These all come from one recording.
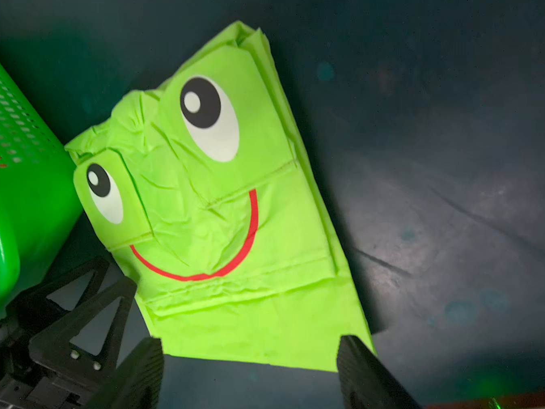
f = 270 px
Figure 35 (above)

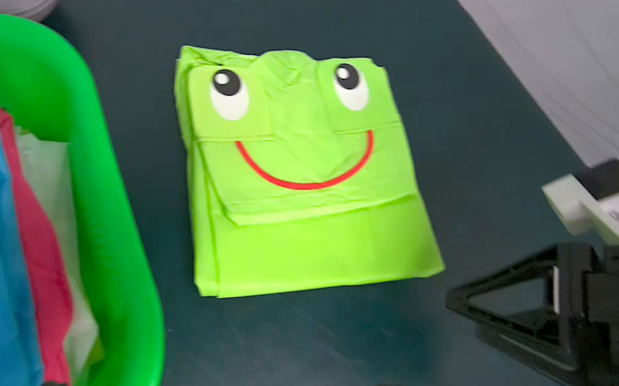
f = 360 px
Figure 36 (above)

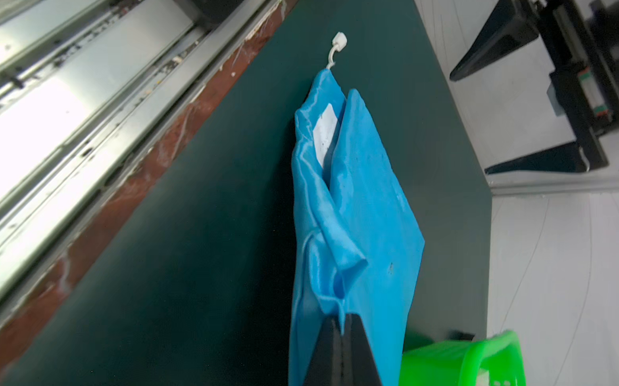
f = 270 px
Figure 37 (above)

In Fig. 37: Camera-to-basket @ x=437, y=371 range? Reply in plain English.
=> It's 0.261 m away.
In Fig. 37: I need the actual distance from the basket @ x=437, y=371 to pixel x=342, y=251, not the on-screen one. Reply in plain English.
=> Roughly 0.224 m.
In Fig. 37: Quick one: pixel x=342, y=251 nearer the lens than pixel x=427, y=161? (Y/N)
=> Y
